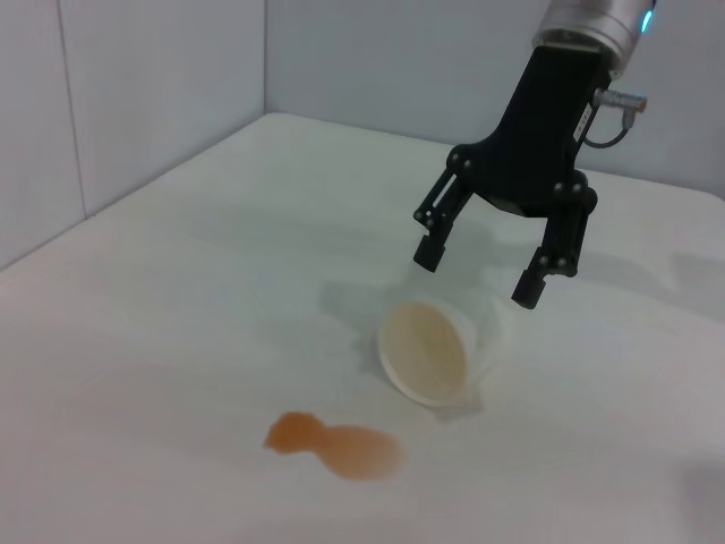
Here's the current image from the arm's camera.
The straight-line distance between the white paper cup at pixel (432, 348) and the spot at (397, 244) is 193 millimetres.
The spot at (198, 139) has a depth from the camera of 802 millimetres.
The range from the camera to the spot at (289, 204) is 712 millimetres.
The segment joining the spot at (198, 139) and the spot at (289, 204) has a length of 167 millimetres.
The range from the camera to the white paper cup at pixel (432, 348) is 483 millimetres.
The vector from the spot at (397, 389) to the spot at (296, 94) has a length of 577 millimetres.
The estimated depth of the spot at (620, 377) from the camera is 508 millimetres.
